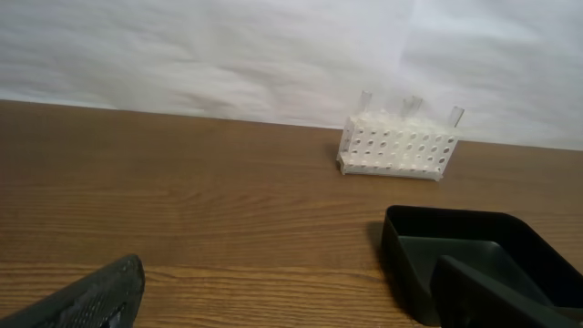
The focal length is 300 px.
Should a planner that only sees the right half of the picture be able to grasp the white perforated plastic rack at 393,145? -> Yes.
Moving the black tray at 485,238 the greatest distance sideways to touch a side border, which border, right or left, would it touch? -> Left.
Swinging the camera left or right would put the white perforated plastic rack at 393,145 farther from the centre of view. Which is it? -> Left.
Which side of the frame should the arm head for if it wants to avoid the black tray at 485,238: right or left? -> Left.
